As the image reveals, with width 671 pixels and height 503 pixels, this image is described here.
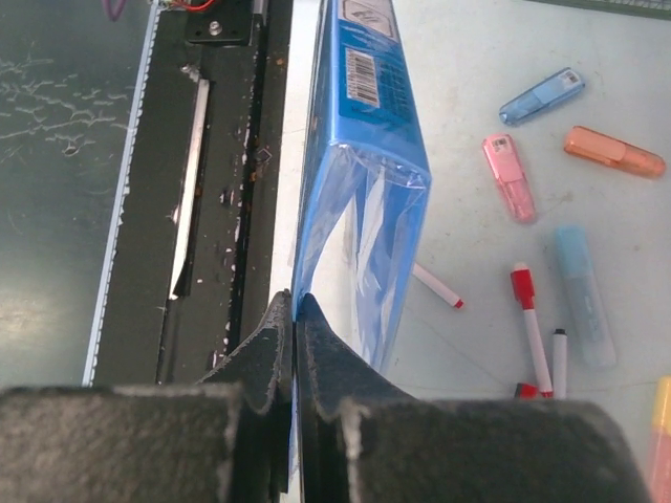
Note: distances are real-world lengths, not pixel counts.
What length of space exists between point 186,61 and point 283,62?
0.10 metres

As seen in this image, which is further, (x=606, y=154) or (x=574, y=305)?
(x=606, y=154)

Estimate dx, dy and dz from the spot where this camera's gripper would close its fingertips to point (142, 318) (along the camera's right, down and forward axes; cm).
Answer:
(-16.3, 4.4, 25.0)

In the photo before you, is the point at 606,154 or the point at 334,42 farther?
the point at 606,154

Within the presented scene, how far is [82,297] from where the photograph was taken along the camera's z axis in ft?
1.34

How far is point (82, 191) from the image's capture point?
436mm

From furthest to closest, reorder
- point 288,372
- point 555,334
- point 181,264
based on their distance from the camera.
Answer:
point 181,264 → point 555,334 → point 288,372

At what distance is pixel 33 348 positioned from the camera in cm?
39.5

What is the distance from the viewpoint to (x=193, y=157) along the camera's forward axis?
0.44m

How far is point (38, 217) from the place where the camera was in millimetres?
429

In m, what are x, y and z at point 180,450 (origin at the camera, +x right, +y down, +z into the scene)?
(-0.011, 0.014, 0.030)

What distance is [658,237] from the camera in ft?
1.36

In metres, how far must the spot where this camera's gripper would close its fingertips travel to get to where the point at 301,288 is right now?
0.02

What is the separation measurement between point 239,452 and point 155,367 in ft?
1.28

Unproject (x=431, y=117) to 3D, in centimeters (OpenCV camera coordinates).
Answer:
(9.3, -13.1, 45.2)

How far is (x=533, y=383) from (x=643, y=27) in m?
0.37

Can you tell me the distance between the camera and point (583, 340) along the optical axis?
1.265ft

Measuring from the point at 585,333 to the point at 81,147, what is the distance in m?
0.51

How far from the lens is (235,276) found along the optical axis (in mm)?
413

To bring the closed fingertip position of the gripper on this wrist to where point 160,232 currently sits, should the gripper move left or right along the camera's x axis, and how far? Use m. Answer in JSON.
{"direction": "left", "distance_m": 0.154}

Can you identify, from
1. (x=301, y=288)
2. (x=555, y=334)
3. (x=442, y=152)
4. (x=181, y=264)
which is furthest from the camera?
(x=442, y=152)

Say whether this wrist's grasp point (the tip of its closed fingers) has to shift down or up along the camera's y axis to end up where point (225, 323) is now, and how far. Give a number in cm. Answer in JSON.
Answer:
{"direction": "down", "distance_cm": 4.7}

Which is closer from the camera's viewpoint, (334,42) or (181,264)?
(334,42)

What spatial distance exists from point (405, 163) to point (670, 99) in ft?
1.63

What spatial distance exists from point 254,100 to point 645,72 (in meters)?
0.39

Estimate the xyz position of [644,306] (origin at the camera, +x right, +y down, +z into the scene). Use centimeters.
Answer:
(25.8, 4.6, 39.9)

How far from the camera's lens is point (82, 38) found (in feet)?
1.60
